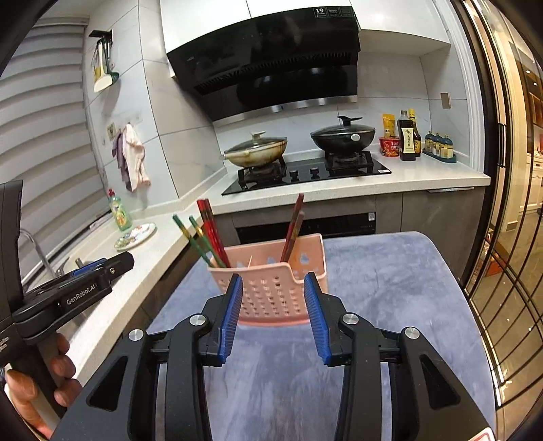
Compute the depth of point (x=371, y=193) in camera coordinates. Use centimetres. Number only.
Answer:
71.7
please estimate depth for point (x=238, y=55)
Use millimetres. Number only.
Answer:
711
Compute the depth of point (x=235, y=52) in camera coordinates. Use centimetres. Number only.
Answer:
69.7
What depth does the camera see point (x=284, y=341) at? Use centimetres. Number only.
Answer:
32.8
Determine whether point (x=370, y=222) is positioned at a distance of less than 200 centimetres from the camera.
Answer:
Yes
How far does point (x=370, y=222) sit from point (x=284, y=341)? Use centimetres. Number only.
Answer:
63.7
